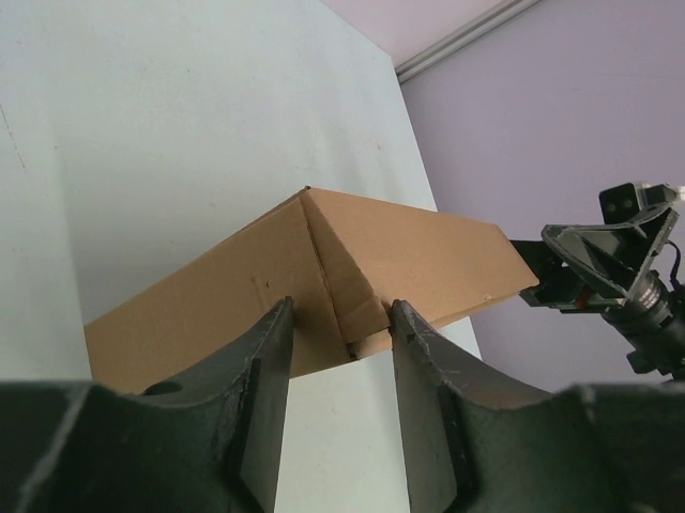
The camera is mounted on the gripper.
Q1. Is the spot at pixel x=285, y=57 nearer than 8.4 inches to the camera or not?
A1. no

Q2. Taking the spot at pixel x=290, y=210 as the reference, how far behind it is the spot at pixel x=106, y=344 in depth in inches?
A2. The spot at pixel x=106, y=344 sits 2.7 inches further back.

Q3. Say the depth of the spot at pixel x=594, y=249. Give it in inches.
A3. Maybe 13.5 inches.

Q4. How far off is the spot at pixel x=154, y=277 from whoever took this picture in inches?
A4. Somewhere near 11.5 inches.

